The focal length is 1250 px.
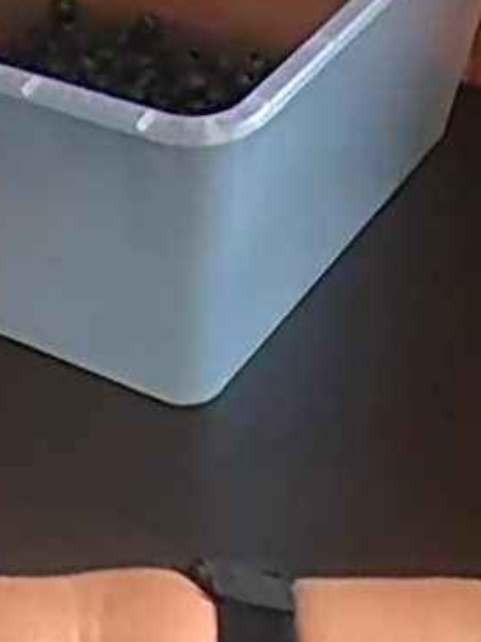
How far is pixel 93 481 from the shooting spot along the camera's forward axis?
58.3cm

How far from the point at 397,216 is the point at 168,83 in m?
0.137

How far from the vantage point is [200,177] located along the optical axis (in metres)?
0.397

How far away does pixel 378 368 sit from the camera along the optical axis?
2.050 feet

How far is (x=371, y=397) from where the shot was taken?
624 mm

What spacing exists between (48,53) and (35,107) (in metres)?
0.303

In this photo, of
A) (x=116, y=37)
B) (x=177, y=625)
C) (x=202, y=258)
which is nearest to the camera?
(x=177, y=625)

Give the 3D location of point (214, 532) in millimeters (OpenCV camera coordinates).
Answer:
(-12, 100, 587)

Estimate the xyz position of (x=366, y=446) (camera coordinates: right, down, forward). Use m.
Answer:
(0.061, 0.062, 0.620)

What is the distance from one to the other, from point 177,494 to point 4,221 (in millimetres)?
181

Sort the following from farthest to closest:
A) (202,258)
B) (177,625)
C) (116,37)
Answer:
1. (116,37)
2. (202,258)
3. (177,625)

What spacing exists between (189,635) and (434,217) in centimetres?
36.2

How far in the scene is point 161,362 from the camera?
0.476m

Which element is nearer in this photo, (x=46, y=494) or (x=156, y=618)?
(x=156, y=618)

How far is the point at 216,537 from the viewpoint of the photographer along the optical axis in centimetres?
58.8

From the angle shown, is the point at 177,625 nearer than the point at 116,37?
Yes

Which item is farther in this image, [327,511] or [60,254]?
[327,511]

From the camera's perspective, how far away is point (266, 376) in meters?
0.620

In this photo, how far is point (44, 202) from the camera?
0.435 metres

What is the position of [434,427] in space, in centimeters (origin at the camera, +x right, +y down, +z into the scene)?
(9.4, 5.2, 61.6)

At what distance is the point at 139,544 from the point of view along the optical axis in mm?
595

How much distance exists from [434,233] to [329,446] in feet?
0.378

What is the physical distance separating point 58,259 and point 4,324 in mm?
62
